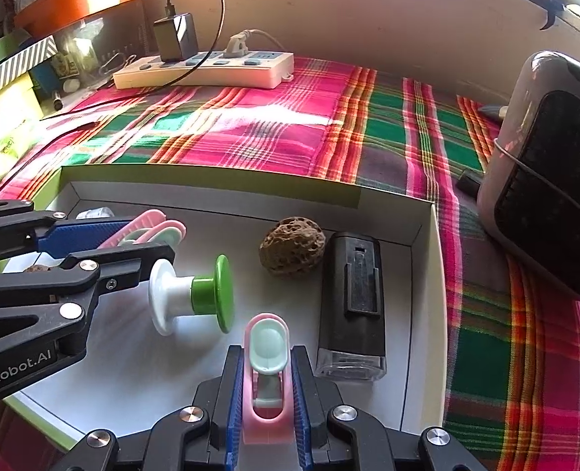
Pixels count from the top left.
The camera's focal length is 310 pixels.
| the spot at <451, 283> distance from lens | 15.1 centimeters. |
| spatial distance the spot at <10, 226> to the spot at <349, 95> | 31.7 centimeters. |
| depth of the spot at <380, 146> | 22.8 centimeters. |
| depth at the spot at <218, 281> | 11.4 centimeters. |
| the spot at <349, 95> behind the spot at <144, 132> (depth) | 4.7 centimeters. |
